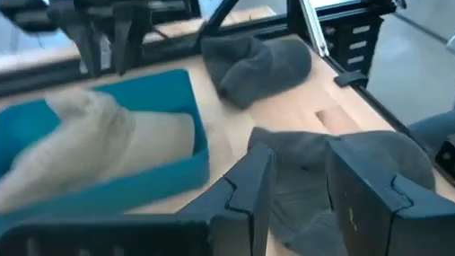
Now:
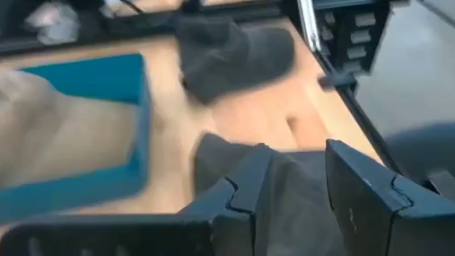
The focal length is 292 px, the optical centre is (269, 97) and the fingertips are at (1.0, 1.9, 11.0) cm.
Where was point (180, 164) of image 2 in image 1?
[233, 157]
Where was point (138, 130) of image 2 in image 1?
[195, 133]
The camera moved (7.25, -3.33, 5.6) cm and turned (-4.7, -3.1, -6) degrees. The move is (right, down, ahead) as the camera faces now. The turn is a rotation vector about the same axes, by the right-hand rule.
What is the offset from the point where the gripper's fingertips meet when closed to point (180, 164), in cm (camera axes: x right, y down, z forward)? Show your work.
Match in image 1: (233, 157)
Lens distortion: small
Without the rotation = (233, 157) rotated by (4.7, 3.1, 6) degrees = (245, 129)
Parallax in x = 245 − 180 = 65 px
Pixels from centre = 245 − 269 = -24 px
Depth = (focal length × move right − pixels from centre × move ahead) / parallax = (292 × 7.25 − (-24) × 5.6) / 65 = (2117 − (-134.4)) / 65 = 2251.4 / 65 = 34.6 cm
Right of the camera = (x − centre x) × depth / focal length = (180 − 269) × 34.6 / 292 = -10.5 cm
Down from the camera = (y − centre y) × depth / focal length = (164 − 97) × 34.6 / 292 = 7.9 cm
From the fingertips = (right, down, depth) − fingertips = (-10.5, 7.9, 34.6) − (1.0, 1.9, 11.0) = (-11.5, 6.0, 23.6) cm
Would closing now pinch that exact spot? no
